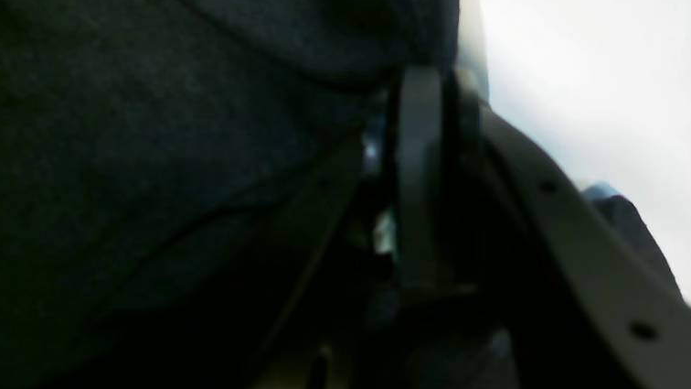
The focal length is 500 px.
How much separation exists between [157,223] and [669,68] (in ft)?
0.53

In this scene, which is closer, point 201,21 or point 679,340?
point 679,340

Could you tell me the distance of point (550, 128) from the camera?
6.03 inches

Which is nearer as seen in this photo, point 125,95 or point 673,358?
point 673,358

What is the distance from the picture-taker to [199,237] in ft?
0.50

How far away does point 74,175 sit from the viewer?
15.5 cm

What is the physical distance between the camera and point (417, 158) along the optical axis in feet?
0.32

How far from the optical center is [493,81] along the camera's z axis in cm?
15.4

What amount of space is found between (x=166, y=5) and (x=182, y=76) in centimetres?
2.0

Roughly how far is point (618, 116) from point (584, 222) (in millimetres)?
98

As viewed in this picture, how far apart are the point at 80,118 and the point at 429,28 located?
99 millimetres

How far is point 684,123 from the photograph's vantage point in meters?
0.14

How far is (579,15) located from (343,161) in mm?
103

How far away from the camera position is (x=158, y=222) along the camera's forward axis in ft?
0.51

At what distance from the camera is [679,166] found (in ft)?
0.48

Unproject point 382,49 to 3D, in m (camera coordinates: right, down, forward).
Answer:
(0.010, -0.039, 0.134)

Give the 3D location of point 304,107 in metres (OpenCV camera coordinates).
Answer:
(-0.011, -0.025, 0.144)

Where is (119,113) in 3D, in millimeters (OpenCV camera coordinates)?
(-61, -23, 149)

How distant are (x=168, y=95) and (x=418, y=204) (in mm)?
85

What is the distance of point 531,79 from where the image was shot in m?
0.15
